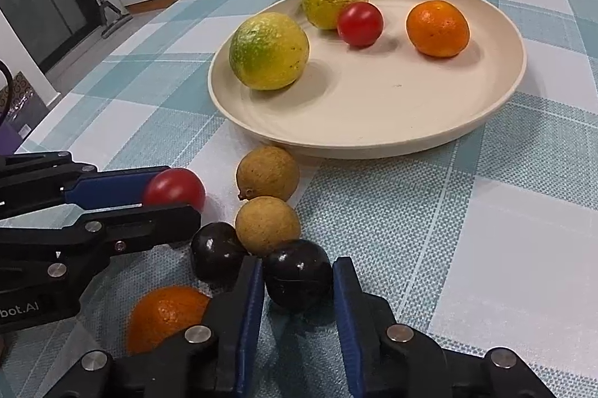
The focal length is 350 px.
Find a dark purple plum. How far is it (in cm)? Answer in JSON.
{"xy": [298, 274], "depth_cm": 11.3}
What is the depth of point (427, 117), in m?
0.176
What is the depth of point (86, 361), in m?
0.063
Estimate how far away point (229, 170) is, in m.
0.192
